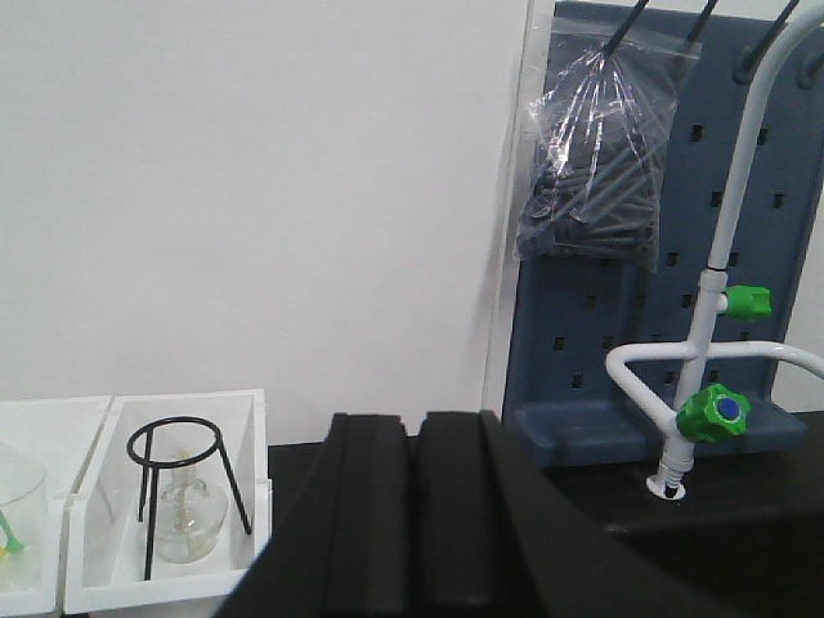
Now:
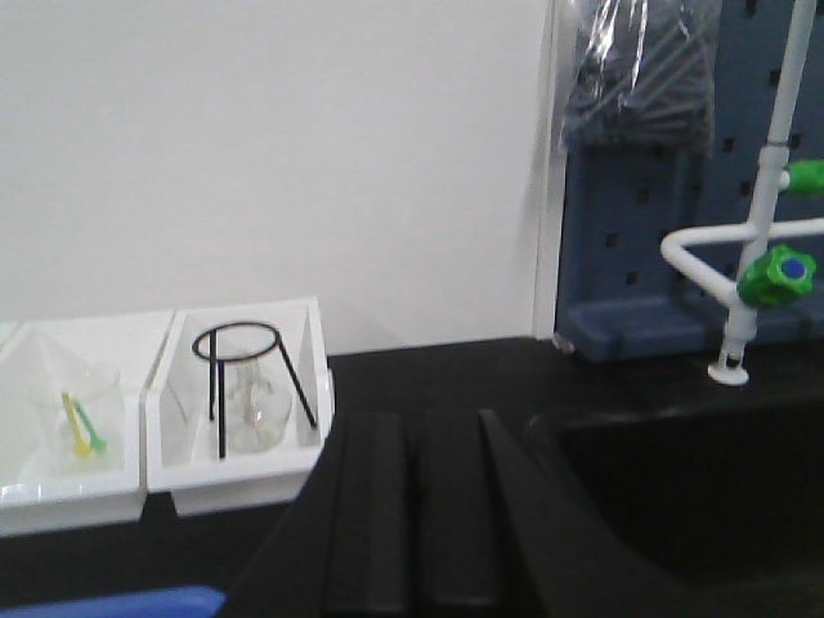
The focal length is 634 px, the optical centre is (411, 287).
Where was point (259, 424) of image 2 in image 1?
[190, 530]
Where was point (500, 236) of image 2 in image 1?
[452, 332]
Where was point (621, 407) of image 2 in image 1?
hidden
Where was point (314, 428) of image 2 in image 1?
[249, 534]
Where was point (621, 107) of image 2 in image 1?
[573, 221]
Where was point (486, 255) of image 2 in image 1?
[437, 350]
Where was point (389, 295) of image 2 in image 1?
[337, 386]
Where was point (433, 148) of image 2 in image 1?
[390, 245]
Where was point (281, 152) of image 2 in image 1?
[237, 241]
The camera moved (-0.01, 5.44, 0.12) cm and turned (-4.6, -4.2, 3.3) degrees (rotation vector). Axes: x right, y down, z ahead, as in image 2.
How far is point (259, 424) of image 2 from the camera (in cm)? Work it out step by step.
Same point in image 1: (190, 530)
Lens distortion: small
Without the rotation = (190, 530) rotated by (4.6, 4.2, -3.3) degrees = (258, 479)
Parallax in y = 479 - 424 = 55 px
Pixels from centre = 479 - 287 = 192 px
Depth = (focal length * move down - pixels from centre * move ahead) / parallax = (634 * 5.44 - 192 * 0.12) / 55 = (3448.96 - 23.04) / 55 = 3425.92 / 55 = 62.3 cm
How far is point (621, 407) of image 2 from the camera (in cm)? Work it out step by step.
Same point in image 1: hidden, so can't triangulate
Estimated depth ~ 71.5 cm
